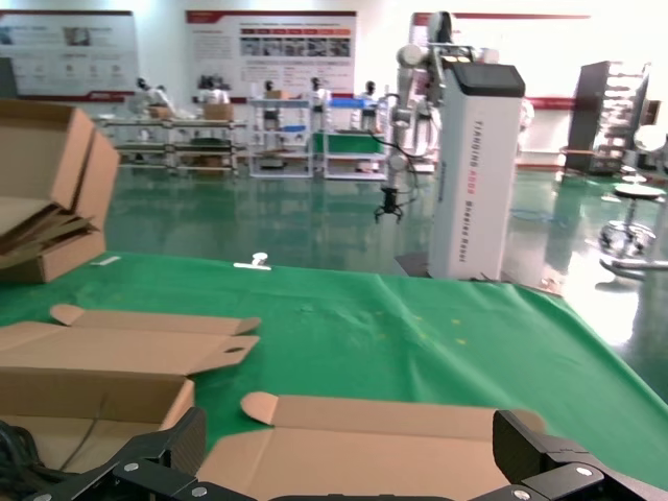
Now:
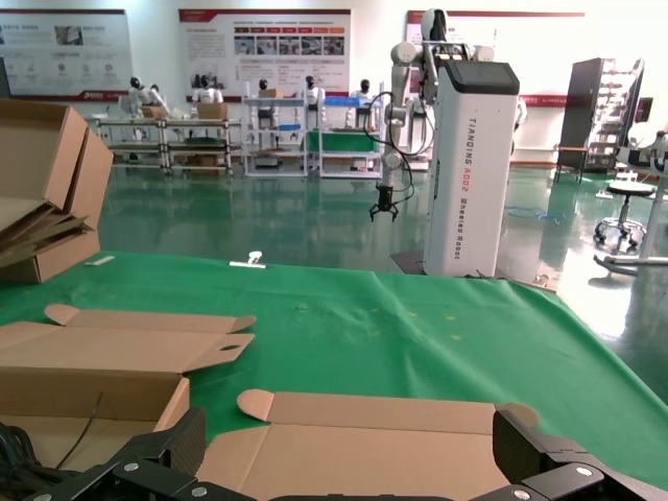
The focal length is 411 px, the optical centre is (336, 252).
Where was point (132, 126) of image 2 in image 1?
[138, 127]
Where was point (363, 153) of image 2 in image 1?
[368, 155]
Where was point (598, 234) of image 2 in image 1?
[604, 237]
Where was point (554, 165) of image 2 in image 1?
[560, 168]
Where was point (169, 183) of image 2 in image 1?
[175, 183]
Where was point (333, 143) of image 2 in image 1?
[338, 144]
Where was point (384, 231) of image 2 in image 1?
[389, 233]
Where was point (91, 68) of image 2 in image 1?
[98, 69]
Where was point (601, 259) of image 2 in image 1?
[607, 263]
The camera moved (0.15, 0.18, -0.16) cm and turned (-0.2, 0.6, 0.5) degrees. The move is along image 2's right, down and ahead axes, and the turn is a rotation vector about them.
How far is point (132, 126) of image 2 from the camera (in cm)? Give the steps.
Same point in image 1: (138, 127)
Lens distortion: small
Corrected for the turn = (138, 127) rotated by (0.2, -0.6, -0.5) degrees = (131, 127)
Parallax in x = 131 - 132 = -1 px, too small to triangulate
Estimated depth: about 526.4 cm
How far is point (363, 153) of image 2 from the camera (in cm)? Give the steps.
Same point in image 1: (368, 155)
Lens distortion: small
Corrected for the turn = (368, 155) rotated by (0.2, -0.6, -0.5) degrees = (363, 153)
Parallax in x = 363 - 363 = 0 px, too small to triangulate
Estimated depth: about 481.2 cm
